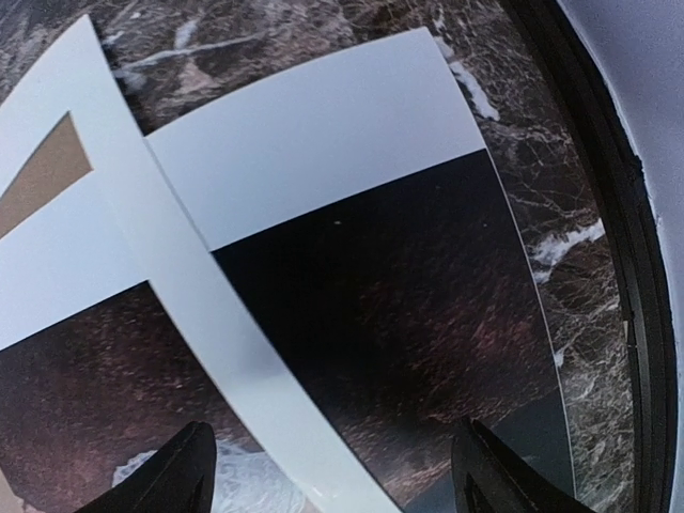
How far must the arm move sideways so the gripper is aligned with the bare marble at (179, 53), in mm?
Left by 61 mm
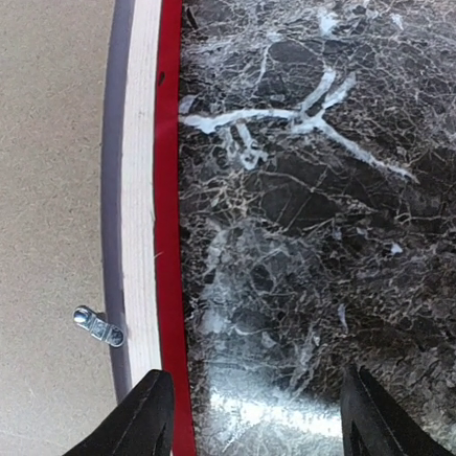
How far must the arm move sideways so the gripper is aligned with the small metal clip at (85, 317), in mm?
Left by 75 mm
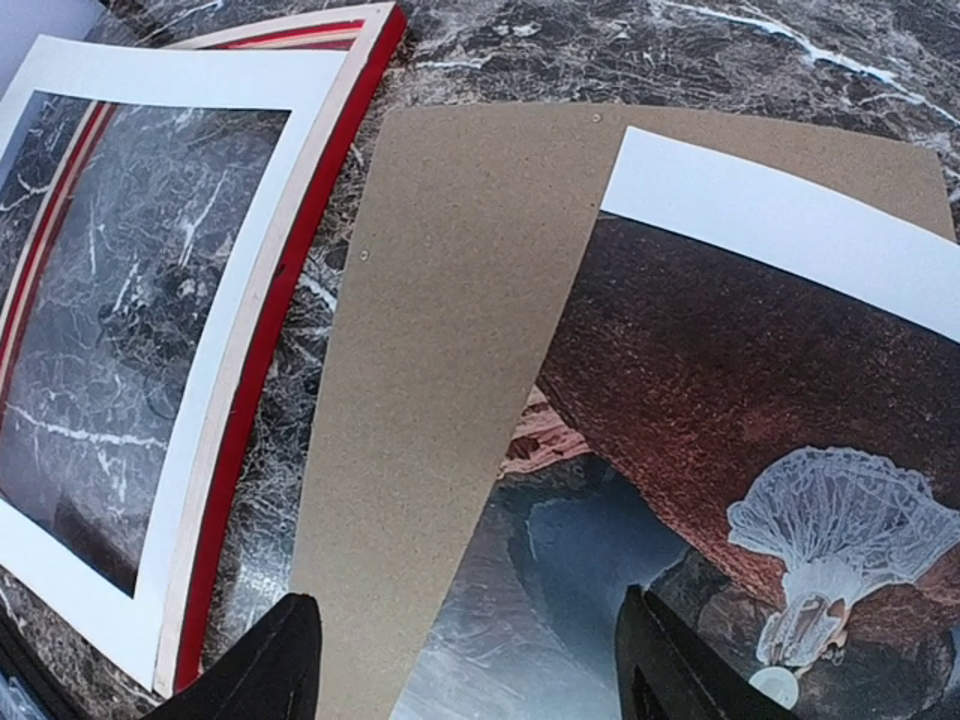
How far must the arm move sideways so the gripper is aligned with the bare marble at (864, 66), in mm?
Right by 224 mm
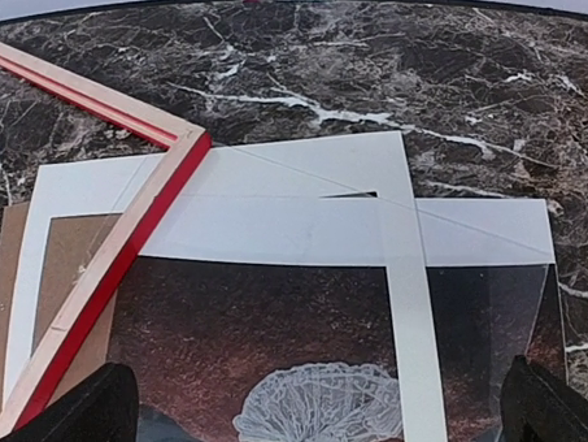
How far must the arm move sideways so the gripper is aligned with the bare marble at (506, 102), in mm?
Right by 155 mm
